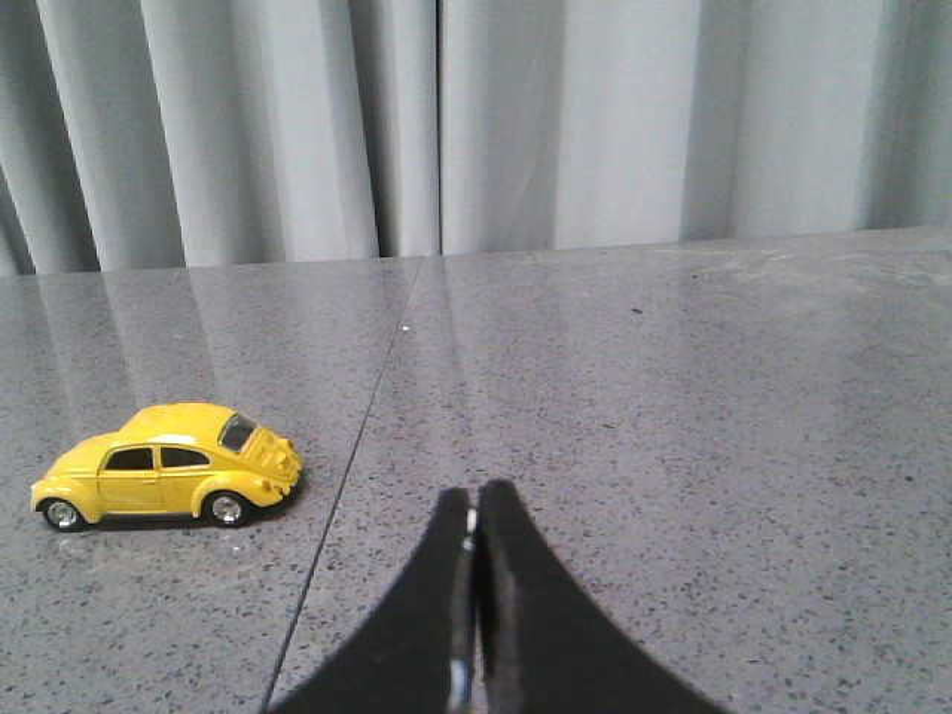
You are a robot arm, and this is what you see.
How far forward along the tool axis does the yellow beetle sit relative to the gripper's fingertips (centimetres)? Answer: It's 16.1 cm.
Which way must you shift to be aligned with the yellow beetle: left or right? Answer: Left, that's it.
